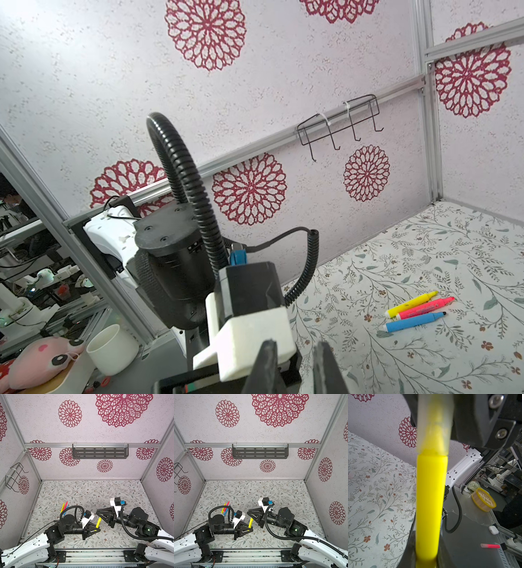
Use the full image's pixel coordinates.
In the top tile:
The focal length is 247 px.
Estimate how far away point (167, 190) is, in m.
0.607
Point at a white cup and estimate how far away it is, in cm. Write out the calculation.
Location: (112, 349)
Opposite edges: (98, 333), (127, 366)
Apparent size = √((127 − 98)² + (366 − 333)²) = 44 px
Real size ≈ 11.8 cm
Distance from the camera = focal length × real size / apparent size = 247 × 11.8 / 44 = 66.2 cm
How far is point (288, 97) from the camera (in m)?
0.648
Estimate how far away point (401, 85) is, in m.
0.709
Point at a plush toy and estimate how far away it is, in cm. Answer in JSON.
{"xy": [22, 367], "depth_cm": 54.5}
